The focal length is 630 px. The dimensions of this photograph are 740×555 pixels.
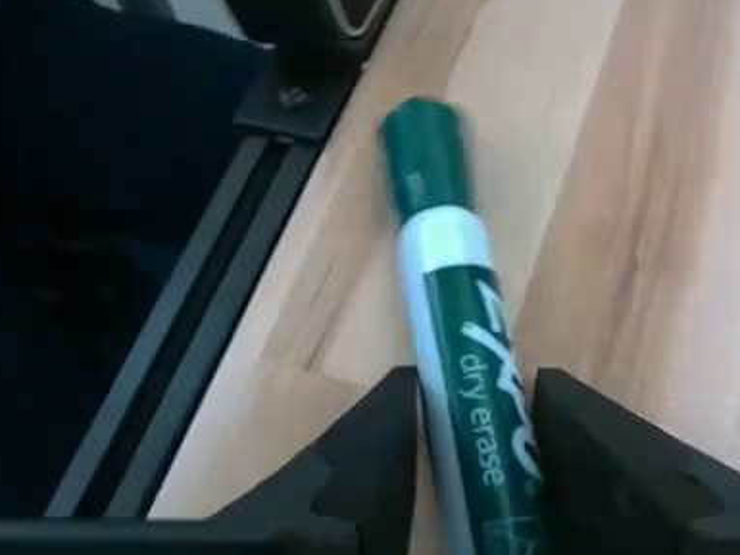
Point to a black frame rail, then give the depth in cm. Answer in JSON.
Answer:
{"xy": [218, 221], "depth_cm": 12.7}

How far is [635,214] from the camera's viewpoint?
10.7 cm

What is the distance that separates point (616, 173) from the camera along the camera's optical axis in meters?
0.111

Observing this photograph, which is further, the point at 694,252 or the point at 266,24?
the point at 266,24

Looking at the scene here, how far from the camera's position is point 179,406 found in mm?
113

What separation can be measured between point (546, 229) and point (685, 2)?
0.192 feet

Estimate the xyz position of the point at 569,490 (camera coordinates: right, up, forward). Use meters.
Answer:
(0.028, -0.030, 0.085)

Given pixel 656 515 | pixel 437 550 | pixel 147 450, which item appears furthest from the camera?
pixel 147 450

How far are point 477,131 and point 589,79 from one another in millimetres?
24

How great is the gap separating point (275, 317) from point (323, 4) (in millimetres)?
60

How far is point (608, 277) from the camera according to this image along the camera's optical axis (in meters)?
0.104

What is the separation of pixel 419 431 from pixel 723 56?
3.62 inches

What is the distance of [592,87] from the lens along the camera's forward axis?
119 millimetres

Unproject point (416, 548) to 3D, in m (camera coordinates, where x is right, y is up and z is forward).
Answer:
(0.007, -0.040, 0.091)

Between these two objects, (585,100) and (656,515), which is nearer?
(656,515)

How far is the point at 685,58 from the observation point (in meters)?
0.117

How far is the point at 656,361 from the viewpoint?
9.6cm

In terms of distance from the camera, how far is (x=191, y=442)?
111 millimetres
